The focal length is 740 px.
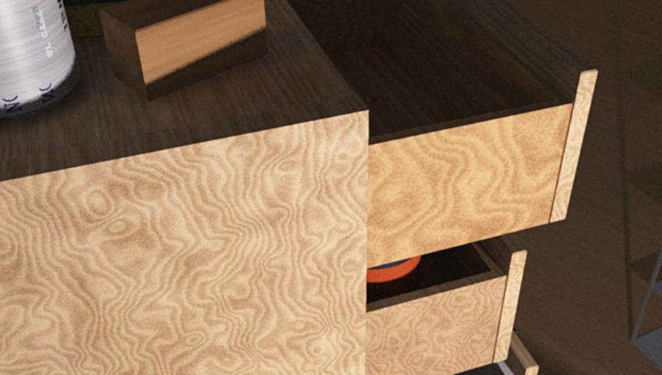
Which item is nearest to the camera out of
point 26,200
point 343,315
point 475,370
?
point 26,200

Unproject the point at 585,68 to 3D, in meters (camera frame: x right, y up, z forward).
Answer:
(0.156, 0.073, 0.455)

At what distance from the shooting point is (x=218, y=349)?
44.7 cm

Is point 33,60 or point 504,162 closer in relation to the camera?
point 33,60

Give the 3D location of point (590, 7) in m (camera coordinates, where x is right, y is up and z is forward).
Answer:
(1.320, 0.915, 3.776)

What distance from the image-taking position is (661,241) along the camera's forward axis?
2348 mm

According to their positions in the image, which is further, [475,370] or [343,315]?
[475,370]

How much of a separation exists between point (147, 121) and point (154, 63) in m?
0.031

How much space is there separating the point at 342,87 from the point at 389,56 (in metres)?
0.335

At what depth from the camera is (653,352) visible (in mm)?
1984

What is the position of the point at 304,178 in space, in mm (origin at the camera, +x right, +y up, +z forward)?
(-14, 5, 394)

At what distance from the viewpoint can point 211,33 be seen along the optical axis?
0.400 m

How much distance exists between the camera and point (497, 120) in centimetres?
45.4

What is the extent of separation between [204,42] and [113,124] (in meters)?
0.067

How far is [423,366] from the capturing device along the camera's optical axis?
57.5 centimetres

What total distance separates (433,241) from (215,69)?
187 millimetres

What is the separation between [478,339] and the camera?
22.75 inches

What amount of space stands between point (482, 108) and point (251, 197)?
246 mm

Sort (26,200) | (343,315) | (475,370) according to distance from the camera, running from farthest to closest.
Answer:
(475,370)
(343,315)
(26,200)

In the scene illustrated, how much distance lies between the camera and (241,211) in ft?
1.287

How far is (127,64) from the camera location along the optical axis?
1.289 ft

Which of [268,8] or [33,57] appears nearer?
[33,57]

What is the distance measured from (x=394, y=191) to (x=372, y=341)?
134mm
